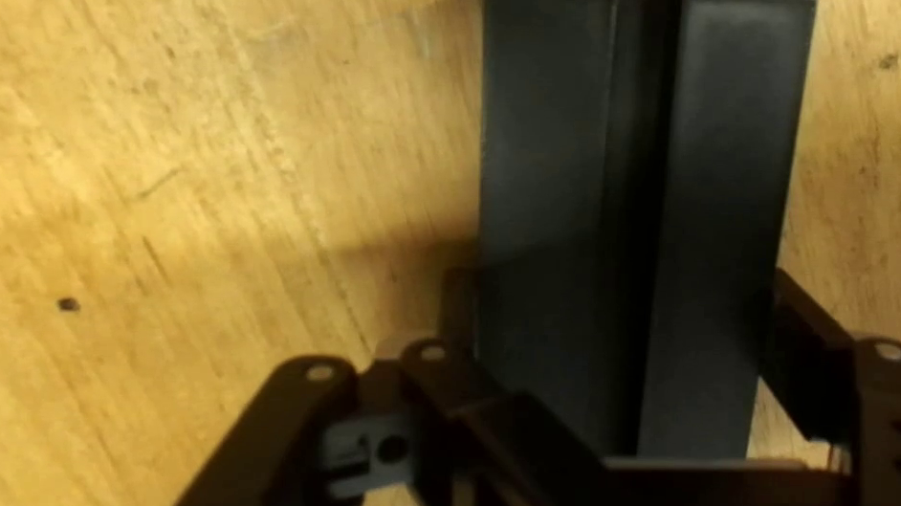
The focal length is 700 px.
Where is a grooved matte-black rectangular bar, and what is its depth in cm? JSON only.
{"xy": [744, 33], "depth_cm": 13.1}
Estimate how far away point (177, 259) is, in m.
0.165
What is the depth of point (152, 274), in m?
0.165
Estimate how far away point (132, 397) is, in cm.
17.4
